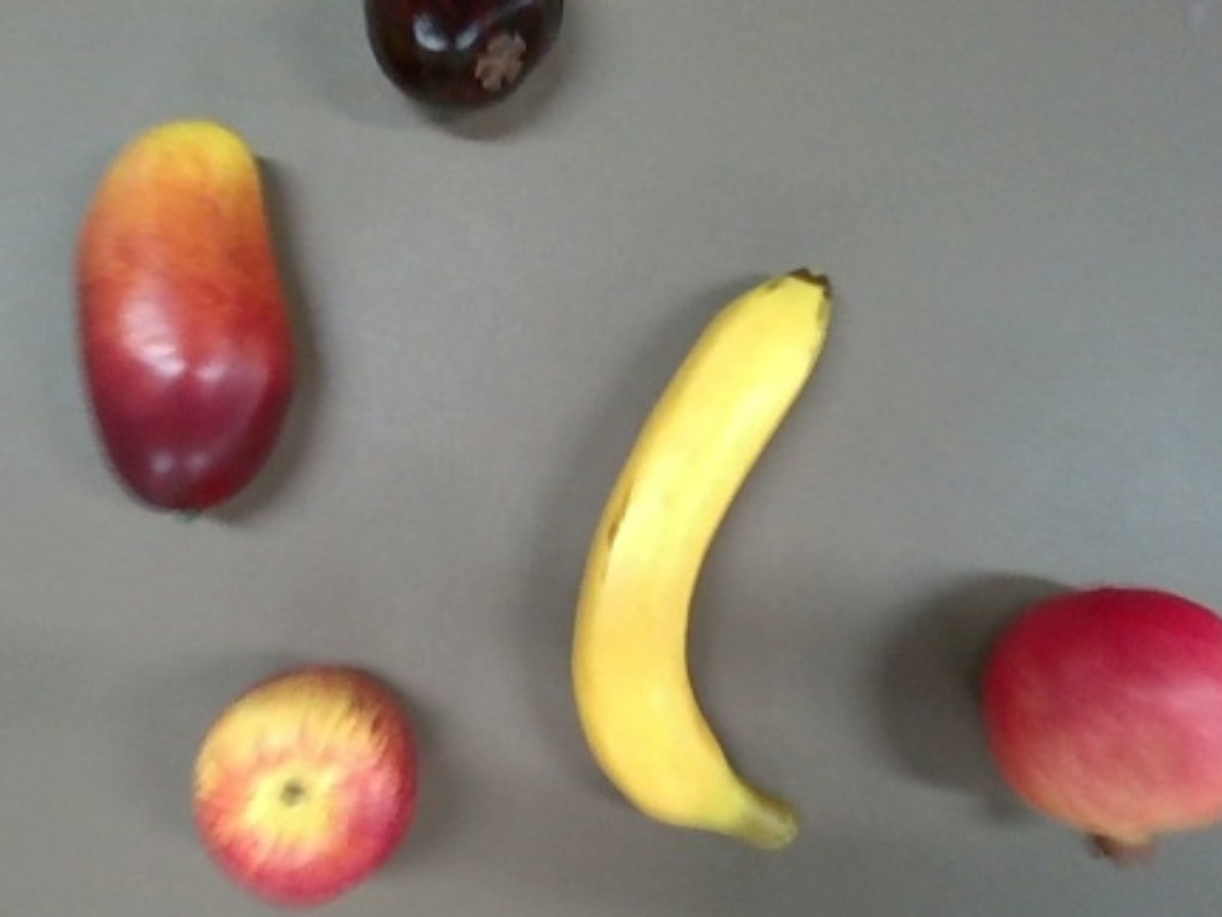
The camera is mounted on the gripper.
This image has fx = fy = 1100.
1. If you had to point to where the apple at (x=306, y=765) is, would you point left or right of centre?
left
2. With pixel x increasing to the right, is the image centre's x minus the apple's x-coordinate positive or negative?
positive
